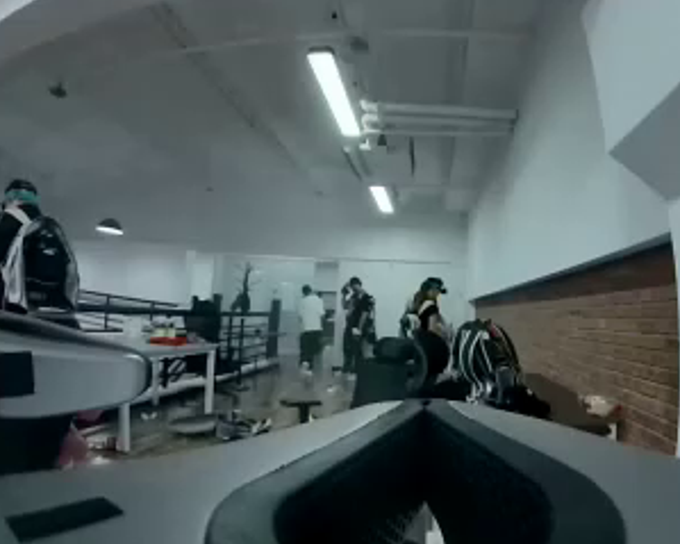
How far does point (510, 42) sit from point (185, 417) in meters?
4.29

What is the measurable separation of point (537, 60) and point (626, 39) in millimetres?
1618

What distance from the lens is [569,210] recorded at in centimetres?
140.5

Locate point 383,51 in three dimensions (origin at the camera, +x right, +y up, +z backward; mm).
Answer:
(279, 1823, -2507)

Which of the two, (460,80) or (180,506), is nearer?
(180,506)

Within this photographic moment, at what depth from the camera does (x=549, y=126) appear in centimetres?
163.4

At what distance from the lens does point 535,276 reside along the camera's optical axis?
1.97 meters

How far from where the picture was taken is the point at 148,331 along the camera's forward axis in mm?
3315

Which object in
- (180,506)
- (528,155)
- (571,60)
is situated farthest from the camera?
(528,155)

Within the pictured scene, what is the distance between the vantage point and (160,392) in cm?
377.3

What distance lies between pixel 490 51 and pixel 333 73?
122.1 centimetres

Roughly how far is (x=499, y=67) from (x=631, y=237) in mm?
2066

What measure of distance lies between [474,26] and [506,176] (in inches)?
54.81

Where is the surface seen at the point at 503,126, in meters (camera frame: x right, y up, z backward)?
(1.371, 1.261, -2.549)

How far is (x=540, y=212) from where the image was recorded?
1.87m

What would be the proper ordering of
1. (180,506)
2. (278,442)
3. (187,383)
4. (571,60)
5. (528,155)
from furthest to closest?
(187,383)
(528,155)
(571,60)
(278,442)
(180,506)

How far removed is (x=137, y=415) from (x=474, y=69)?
4.36 metres

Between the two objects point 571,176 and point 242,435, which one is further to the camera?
point 242,435

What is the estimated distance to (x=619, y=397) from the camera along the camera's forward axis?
3.650 feet

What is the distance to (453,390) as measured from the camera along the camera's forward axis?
121.0 cm

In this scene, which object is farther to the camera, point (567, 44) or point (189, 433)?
point (189, 433)

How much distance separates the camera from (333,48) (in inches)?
88.70

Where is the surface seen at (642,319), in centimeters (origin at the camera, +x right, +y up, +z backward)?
(112.0, -22.0, -98.0)
